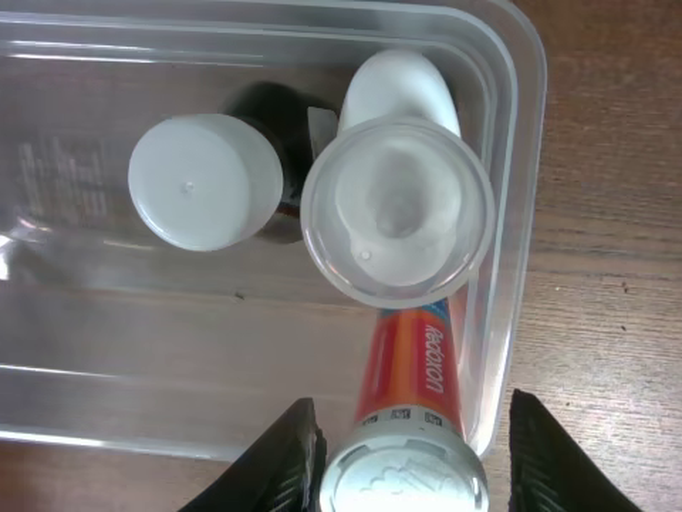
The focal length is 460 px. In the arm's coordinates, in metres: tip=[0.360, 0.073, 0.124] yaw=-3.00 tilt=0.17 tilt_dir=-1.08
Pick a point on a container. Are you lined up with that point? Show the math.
Container: at (138, 346)
Where the gripper would land: (394, 423)
Gap right in the image: about -0.149 m
Gap up in the image: about -0.058 m (measured in the arm's xy plane; from this camera angle, the point appears above the landing spot)
Image right, in the arm's axes = (cos(yaw), sin(yaw)) = (cos(-3.00), sin(-3.00)) = (-0.990, -0.141)
Image up, in the arm's axes = (-sin(yaw), cos(yaw)) = (0.141, -0.990)
Move = gap right * image right + gap up * image up = -0.149 * (-0.990, -0.141) + (-0.058) * (0.141, -0.990) = (0.139, 0.078) m
Goal = tip + move = (0.360, 0.073) + (0.139, 0.078) = (0.499, 0.151) m
Distance to move = sqrt(0.139^2 + 0.078^2) = 0.159 m
Lined up (within 0.02 m)? 0.159 >= 0.02, so no
